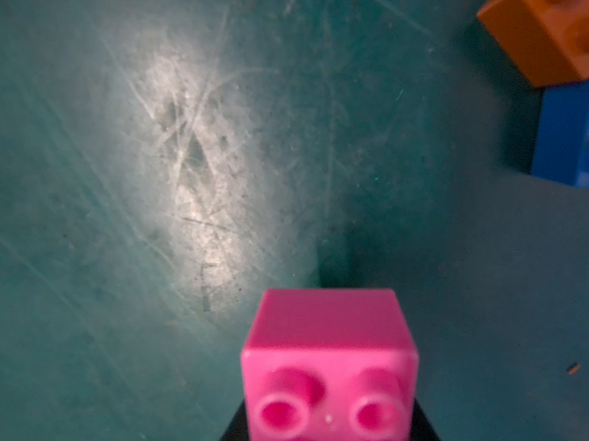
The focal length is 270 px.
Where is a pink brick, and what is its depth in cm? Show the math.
Location: (329, 357)
Edge pixels: (243, 380), (415, 380)
Size in pixels = 415 - 243 = 172 px
Actual size ≈ 4.1 cm
Depth = focal length × actual size / size in pixels = 270 × 4.1 / 172 = 6.4 cm
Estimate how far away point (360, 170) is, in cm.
9.8
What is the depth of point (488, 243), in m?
0.107
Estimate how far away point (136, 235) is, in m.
0.104
